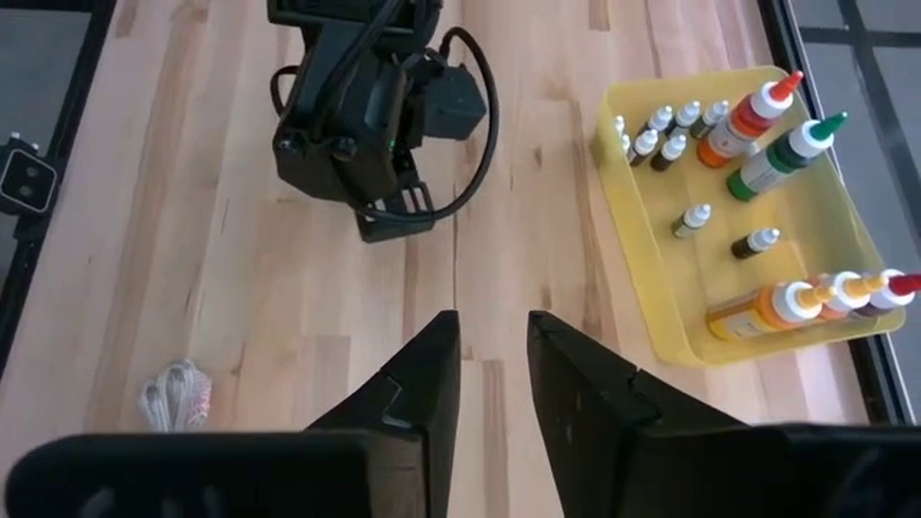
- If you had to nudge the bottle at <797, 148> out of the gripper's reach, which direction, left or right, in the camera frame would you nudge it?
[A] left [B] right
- B
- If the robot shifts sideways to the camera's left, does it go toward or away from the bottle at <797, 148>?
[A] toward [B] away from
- B
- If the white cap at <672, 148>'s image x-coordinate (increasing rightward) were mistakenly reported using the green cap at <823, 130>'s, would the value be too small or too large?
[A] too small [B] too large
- B
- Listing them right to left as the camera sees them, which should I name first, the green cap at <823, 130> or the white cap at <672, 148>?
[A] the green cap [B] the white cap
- A
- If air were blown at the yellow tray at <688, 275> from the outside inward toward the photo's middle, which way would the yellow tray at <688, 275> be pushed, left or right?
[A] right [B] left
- B
